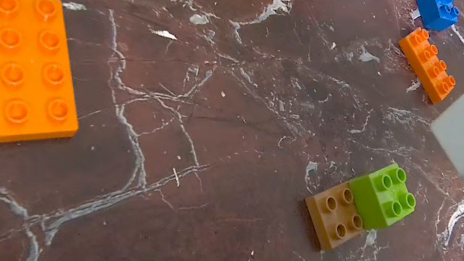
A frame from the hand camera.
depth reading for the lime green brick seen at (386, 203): 25.3cm
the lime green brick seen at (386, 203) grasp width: 3.6cm
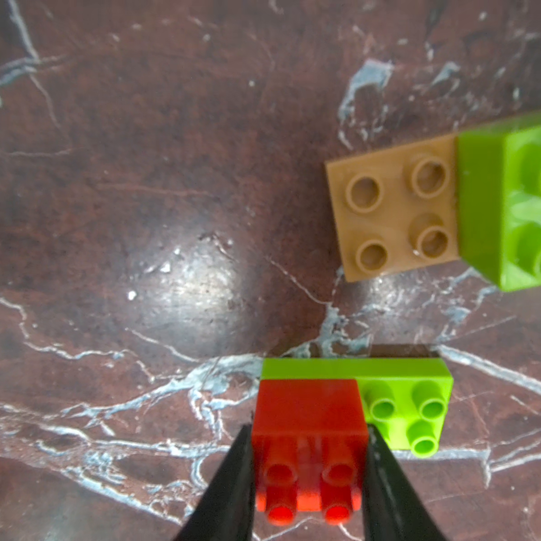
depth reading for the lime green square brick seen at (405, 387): 9.9cm
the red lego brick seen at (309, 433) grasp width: 3.0cm
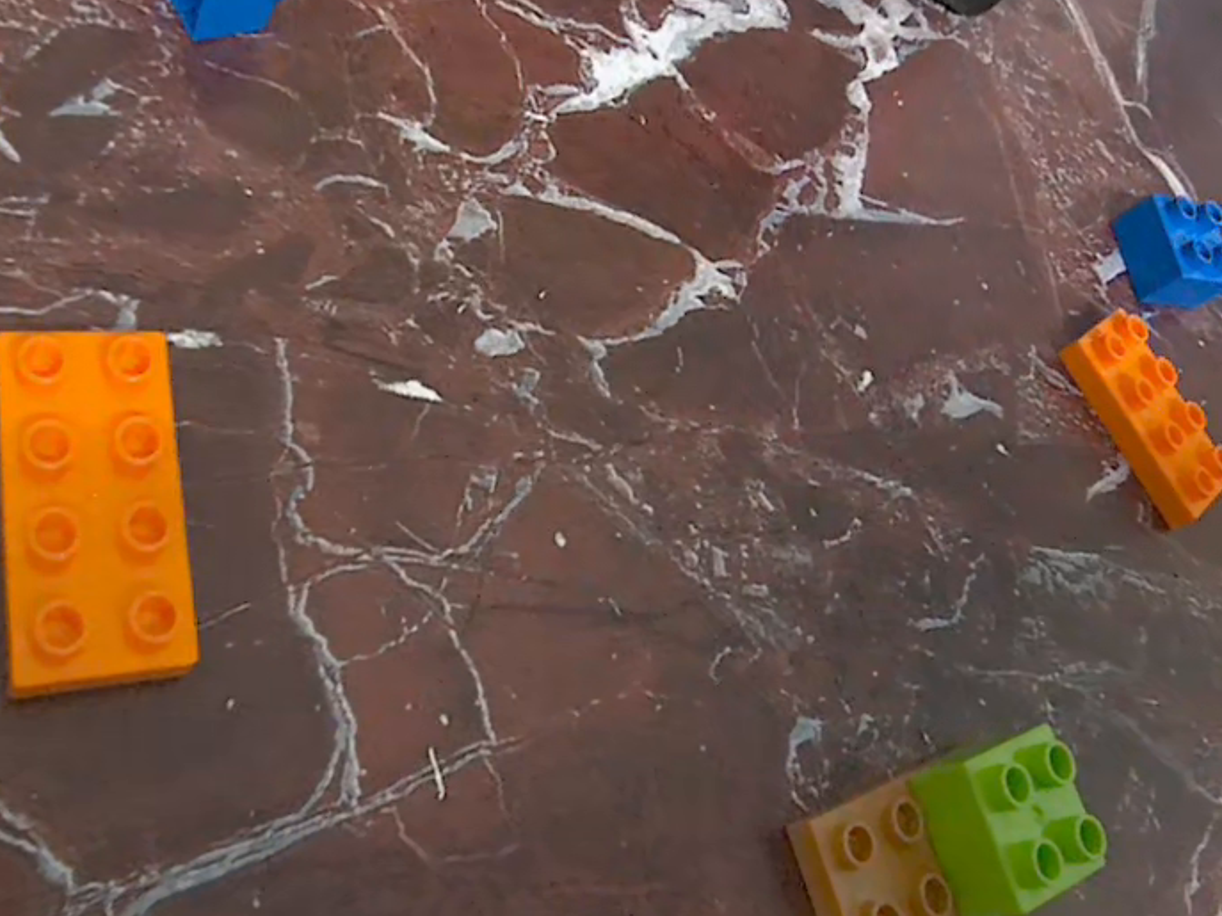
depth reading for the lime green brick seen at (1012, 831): 27.0cm
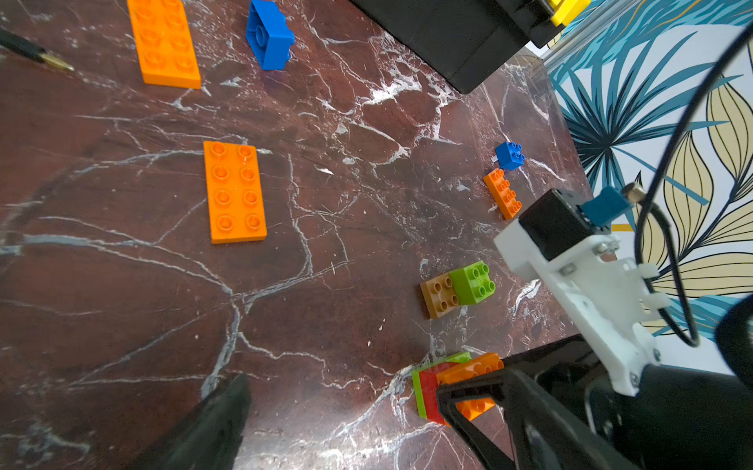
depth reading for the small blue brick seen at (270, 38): 20.0cm
